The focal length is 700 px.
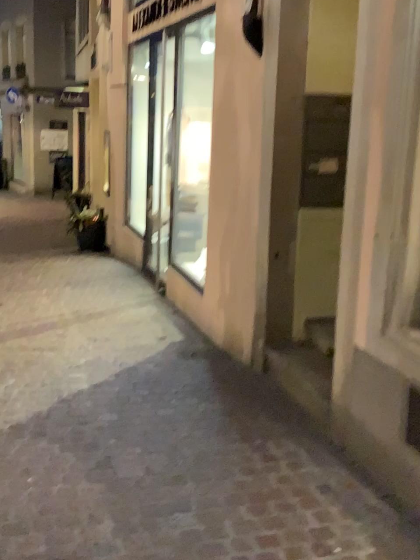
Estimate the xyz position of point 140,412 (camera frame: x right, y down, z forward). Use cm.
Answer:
(-35, 67, 357)

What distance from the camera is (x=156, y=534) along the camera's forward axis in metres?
2.49

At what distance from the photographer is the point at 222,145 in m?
4.74

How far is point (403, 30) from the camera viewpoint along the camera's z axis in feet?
8.69

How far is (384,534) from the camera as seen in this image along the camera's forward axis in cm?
250

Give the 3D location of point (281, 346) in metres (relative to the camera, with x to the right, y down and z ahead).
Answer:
(0.45, 0.41, 4.38)

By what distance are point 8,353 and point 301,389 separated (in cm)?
196

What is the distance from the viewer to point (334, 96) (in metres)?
3.94

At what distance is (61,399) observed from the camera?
374 cm

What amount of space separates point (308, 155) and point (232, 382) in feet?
4.60

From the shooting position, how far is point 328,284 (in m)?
4.22

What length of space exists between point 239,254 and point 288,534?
2.31m

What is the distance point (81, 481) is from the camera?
2.84 m

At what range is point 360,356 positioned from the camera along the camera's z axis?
10.4 feet

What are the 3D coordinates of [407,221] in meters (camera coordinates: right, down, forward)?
(0.78, -0.23, 2.79)
